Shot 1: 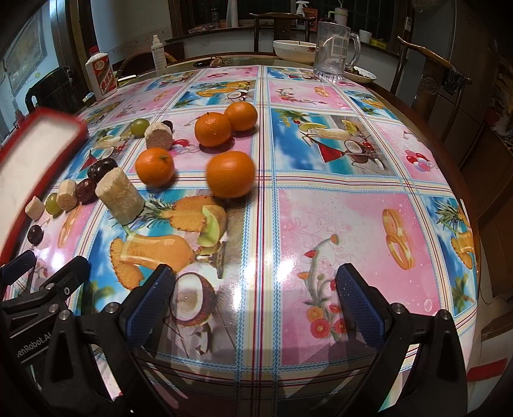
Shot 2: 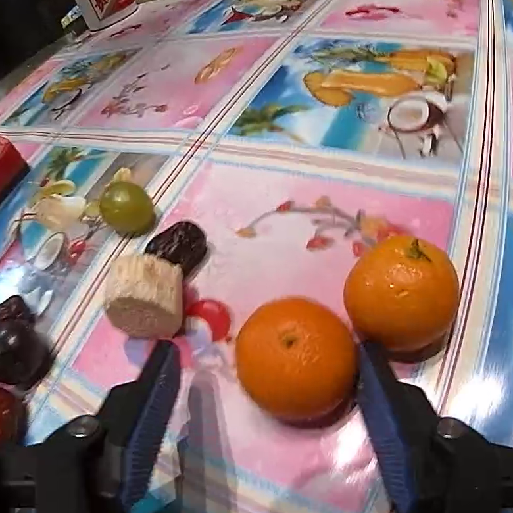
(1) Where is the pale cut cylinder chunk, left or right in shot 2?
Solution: left
